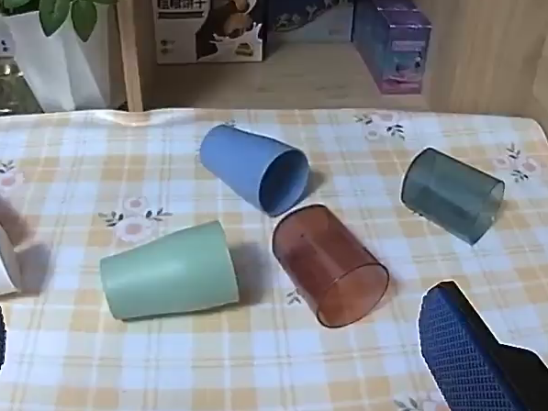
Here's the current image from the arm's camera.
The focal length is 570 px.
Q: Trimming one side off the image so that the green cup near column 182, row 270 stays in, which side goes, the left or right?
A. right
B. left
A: A
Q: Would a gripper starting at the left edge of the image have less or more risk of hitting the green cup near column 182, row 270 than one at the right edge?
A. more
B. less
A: A
